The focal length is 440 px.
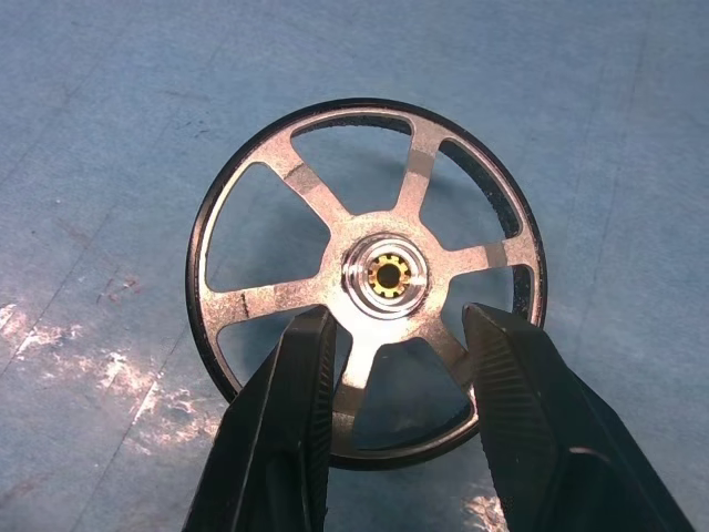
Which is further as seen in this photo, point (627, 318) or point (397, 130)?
point (627, 318)

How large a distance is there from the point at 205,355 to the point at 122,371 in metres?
0.05

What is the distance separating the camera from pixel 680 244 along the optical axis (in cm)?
16.0

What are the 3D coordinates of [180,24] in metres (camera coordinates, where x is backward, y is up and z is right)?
(-0.185, 0.104, -0.072)

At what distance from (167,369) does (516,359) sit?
10.4 cm

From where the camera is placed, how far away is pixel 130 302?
0.14 m

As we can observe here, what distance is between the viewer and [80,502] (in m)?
0.12

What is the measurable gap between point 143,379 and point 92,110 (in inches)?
4.26

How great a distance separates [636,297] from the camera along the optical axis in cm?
15.1

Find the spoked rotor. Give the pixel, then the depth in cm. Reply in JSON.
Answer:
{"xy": [366, 279], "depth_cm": 10.1}

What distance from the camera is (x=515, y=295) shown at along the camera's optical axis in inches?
4.46

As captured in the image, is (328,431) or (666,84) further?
(666,84)

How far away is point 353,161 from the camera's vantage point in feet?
0.52

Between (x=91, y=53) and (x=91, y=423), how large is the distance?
0.481 feet

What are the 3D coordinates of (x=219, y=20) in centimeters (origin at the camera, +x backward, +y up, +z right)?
(-18.6, 10.6, -5.5)

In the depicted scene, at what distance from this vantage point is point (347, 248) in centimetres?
10.1

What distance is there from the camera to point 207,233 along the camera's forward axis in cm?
9.9

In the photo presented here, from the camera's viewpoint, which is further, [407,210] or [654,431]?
[654,431]
